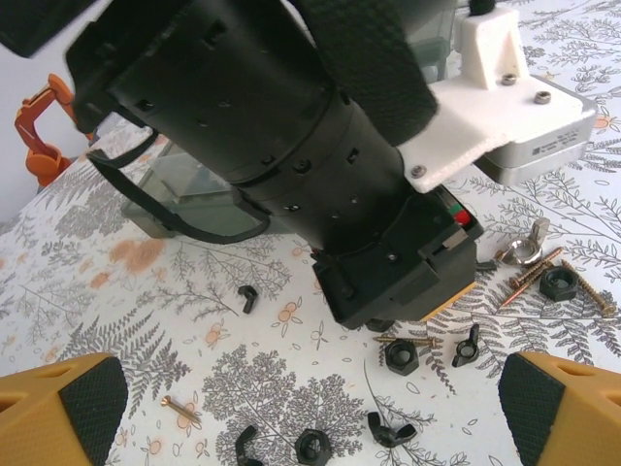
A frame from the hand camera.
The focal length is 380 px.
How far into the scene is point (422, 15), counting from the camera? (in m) 0.099
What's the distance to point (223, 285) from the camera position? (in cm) 32.5
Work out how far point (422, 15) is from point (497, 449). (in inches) 7.5
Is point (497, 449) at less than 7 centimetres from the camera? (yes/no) No
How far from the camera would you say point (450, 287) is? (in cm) 18.4
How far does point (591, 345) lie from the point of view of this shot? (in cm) 19.5
